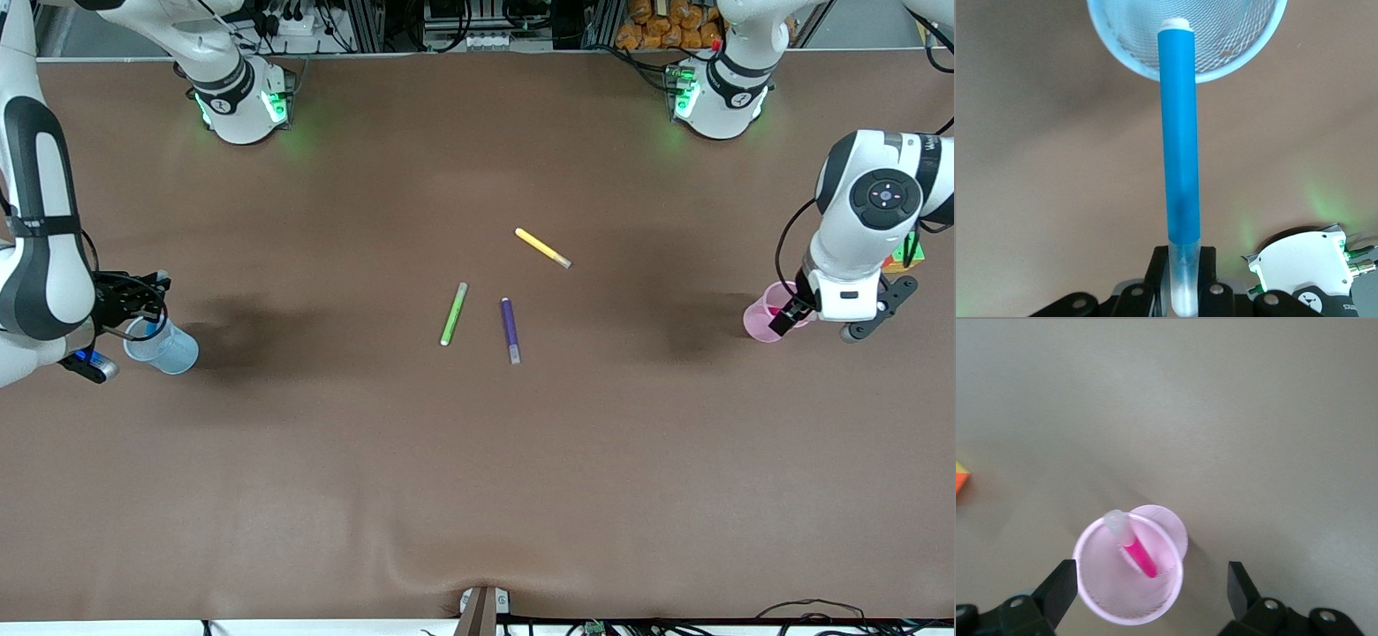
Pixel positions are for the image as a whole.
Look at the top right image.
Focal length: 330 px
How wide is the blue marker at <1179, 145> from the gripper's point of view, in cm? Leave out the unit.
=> 1.4
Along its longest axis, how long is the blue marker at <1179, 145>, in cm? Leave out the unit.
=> 13.0
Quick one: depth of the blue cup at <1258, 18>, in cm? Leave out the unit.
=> 16.9
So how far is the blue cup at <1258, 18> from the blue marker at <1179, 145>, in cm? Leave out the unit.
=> 8.4
